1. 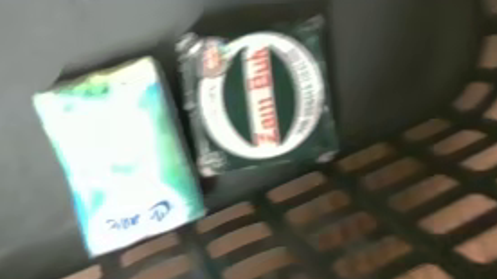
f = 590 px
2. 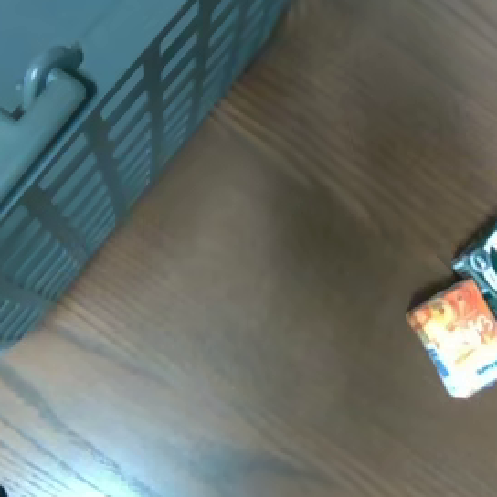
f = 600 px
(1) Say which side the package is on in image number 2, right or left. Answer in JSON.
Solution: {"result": "right"}
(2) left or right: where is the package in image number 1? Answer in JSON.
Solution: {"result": "left"}
